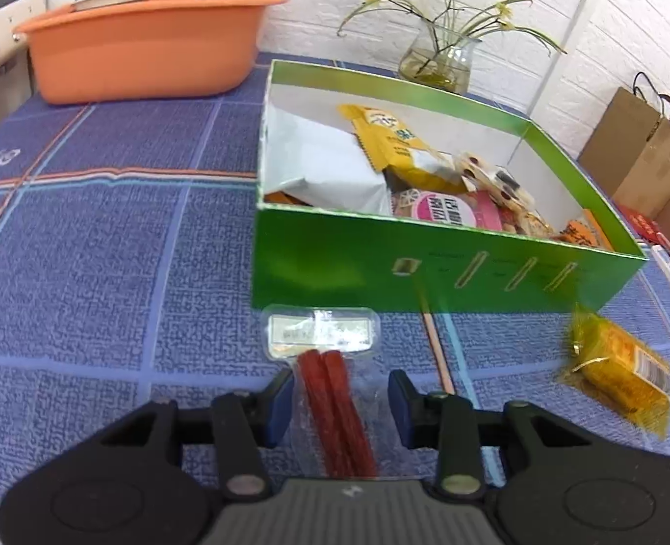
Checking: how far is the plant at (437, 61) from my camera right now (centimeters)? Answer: About 44.1 cm
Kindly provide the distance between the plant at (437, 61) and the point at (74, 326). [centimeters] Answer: About 51.5 cm
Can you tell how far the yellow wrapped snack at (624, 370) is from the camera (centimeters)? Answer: About 17.4 cm
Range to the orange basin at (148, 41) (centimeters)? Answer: About 27.1 cm
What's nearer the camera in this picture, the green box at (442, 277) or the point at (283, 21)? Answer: The green box at (442, 277)
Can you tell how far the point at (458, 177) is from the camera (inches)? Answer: About 9.1 in
